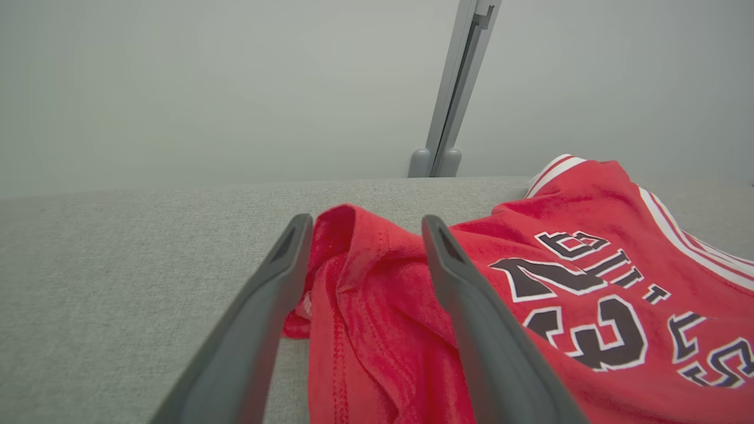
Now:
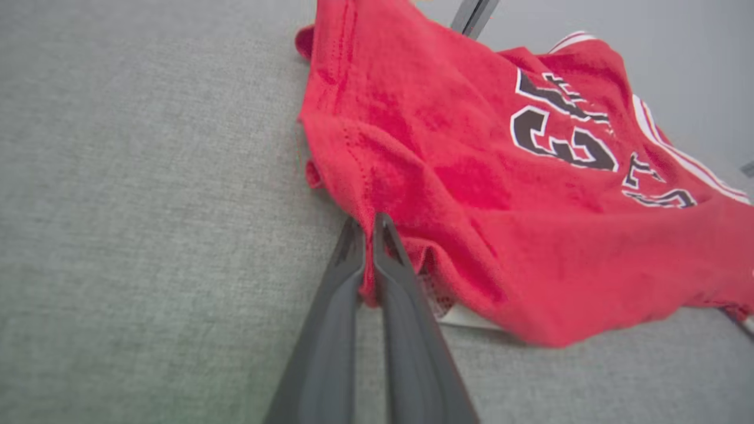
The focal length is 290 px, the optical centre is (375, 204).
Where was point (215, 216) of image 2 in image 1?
out of view
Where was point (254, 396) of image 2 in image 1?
out of view
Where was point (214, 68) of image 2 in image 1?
hidden
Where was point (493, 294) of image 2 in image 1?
out of view
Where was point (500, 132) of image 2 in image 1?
hidden
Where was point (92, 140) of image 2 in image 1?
out of view
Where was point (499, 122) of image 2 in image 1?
hidden
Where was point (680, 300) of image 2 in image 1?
out of view
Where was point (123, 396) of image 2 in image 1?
out of view
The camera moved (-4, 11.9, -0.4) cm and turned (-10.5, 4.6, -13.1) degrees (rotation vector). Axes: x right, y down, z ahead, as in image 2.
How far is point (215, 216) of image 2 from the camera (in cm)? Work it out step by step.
In image 1: out of view, so can't triangulate
Depth by eye ≈ 10.8 cm
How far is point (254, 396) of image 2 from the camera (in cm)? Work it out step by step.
In image 1: out of view, so can't triangulate
Depth by eye ≈ 8.4 cm
